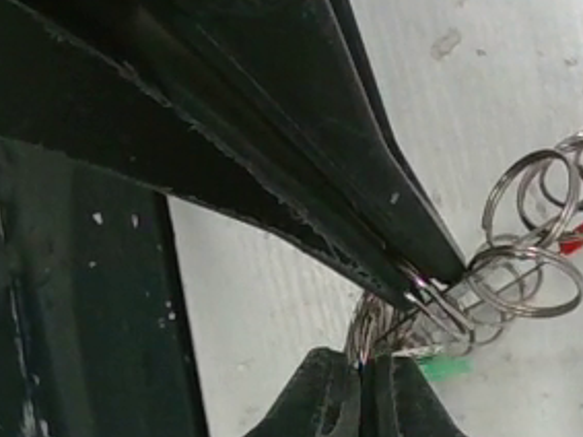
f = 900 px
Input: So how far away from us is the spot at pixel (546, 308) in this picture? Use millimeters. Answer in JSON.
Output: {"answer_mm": 283}
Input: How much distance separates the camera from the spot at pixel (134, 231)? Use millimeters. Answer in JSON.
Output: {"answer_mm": 330}
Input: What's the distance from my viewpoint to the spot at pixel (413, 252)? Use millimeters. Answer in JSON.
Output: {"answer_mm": 157}
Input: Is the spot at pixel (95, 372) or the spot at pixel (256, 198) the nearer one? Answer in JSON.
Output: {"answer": "spot at pixel (256, 198)"}
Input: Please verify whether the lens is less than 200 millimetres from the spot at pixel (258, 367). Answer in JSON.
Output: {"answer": false}
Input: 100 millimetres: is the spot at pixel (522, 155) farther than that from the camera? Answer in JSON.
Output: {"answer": true}
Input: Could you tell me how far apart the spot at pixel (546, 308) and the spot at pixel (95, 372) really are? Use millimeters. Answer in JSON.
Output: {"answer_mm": 162}
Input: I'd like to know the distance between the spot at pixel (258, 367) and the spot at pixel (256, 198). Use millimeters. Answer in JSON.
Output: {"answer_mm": 181}
